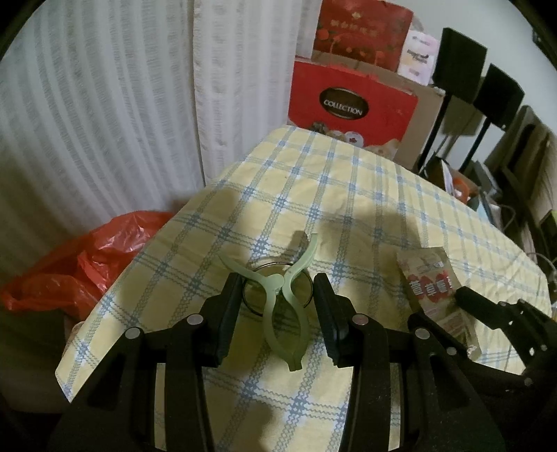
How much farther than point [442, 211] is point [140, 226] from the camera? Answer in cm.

around 8.0 centimetres

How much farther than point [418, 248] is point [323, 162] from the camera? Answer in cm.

around 6.1 centimetres

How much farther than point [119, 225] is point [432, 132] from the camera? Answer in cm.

around 31.8 centimetres

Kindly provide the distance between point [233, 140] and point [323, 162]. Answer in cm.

around 13.2 centimetres

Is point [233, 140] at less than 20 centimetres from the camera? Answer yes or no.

no

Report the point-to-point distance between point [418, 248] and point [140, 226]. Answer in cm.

around 34.7 centimetres

